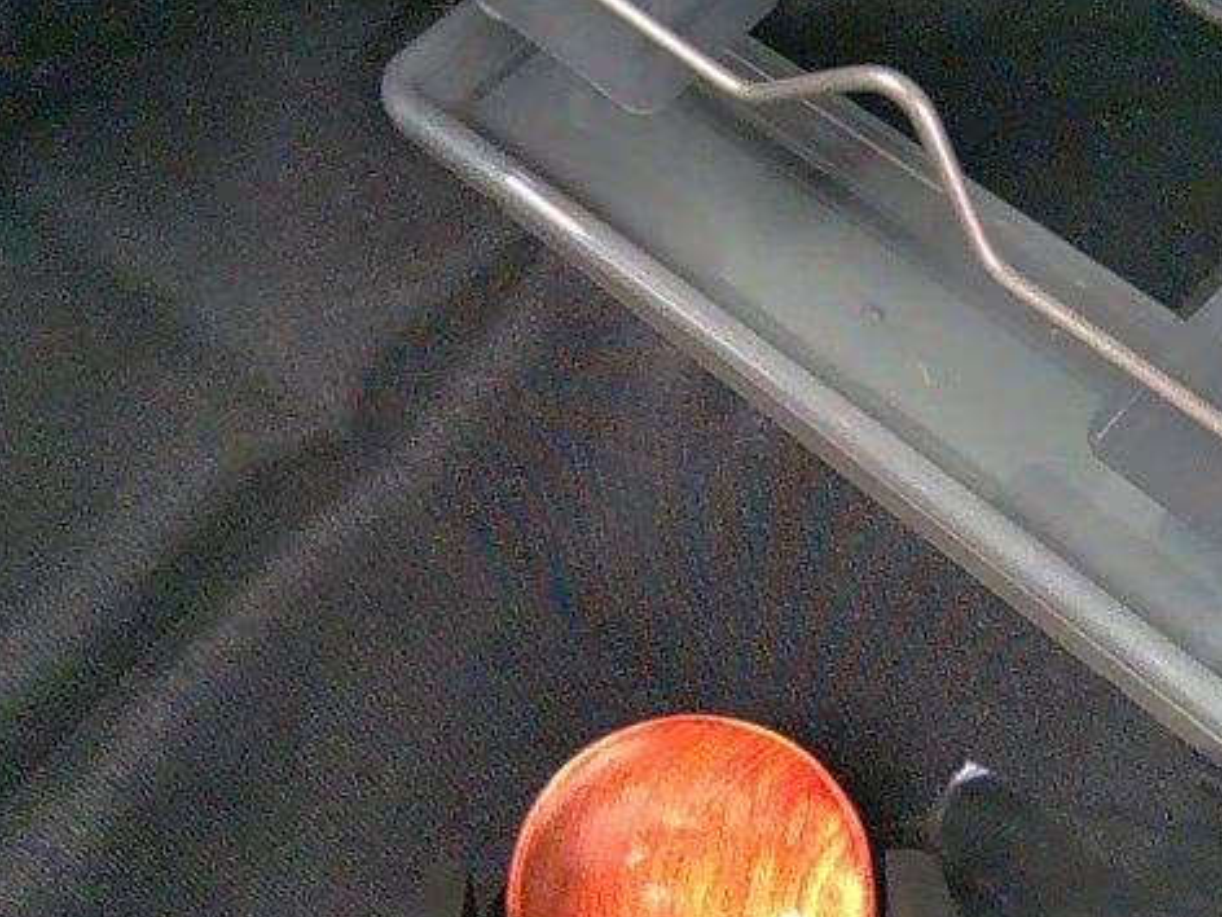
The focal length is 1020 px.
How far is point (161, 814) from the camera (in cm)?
19.0
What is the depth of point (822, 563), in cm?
20.5
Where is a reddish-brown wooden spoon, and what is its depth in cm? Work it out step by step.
Position in the image: (689, 882)
Edges: (508, 913), (873, 904)
Size in pixels = sqrt((873 - 508)^2 + (913 - 904)^2) = 365 px
Actual size ≈ 6.0 cm
Distance = focal length * actual size / size in pixels = 1020 * 6.0 / 365 = 16.8 cm
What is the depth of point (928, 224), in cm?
22.2
